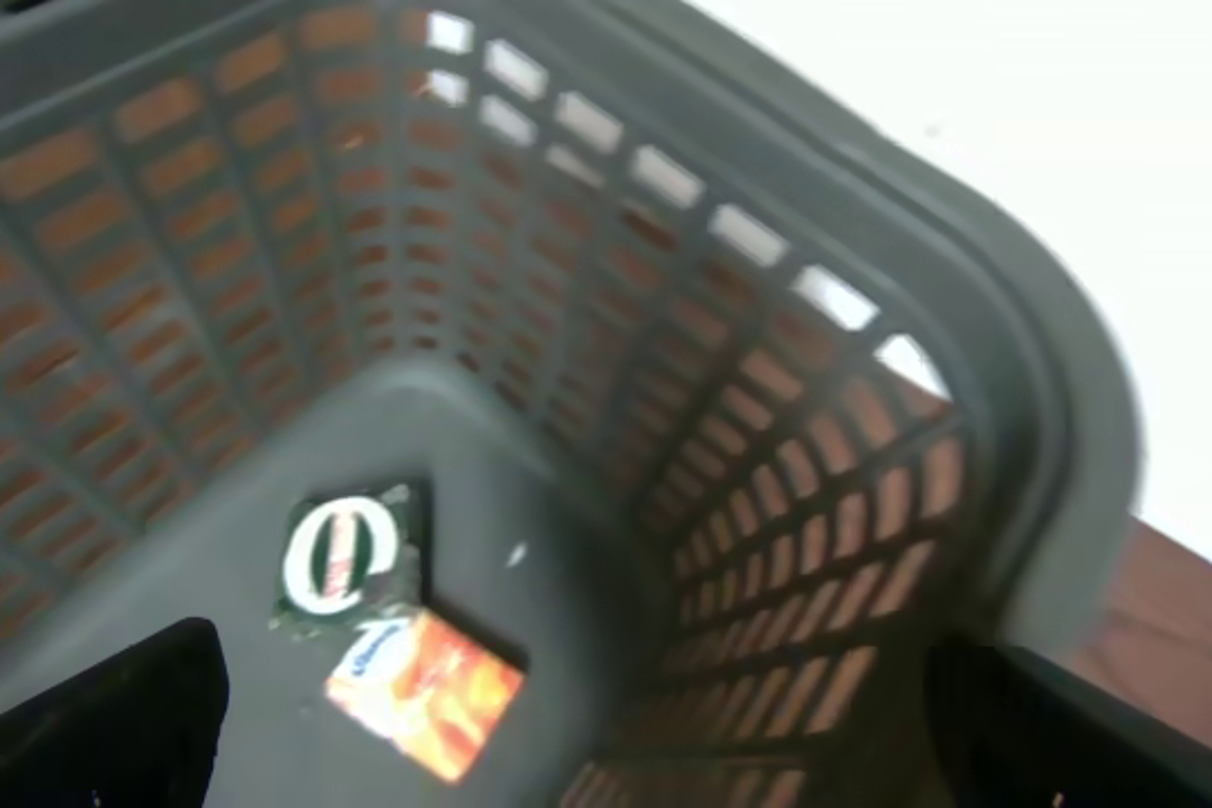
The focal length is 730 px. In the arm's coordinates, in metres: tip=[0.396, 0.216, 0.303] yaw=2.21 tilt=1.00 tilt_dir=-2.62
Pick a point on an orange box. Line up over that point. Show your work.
Orange box: pixel (420, 685)
Where the gripper would land: (459, 779)
Error right in the picture ≈ -0.020 m
Error up in the picture ≈ 0.036 m
Picture right, in the arm's axes = (cos(yaw), sin(yaw)) = (cos(2.21), sin(2.21)) = (-0.597, 0.803)
Picture up, in the arm's axes = (-sin(yaw), cos(yaw)) = (-0.803, -0.597)
Move = error right * picture right + error up * picture up = -0.020 * (-0.597, 0.803) + 0.036 * (-0.803, -0.597) = (-0.017, -0.038) m
New position = tip + move = (0.396, 0.216) + (-0.017, -0.038) = (0.379, 0.178) m
Length of the move = sqrt((-0.017)^2 + (-0.038)^2) = 0.042 m
Lined up before moving (within 0.02 m)? 0.042 >= 0.02, so no
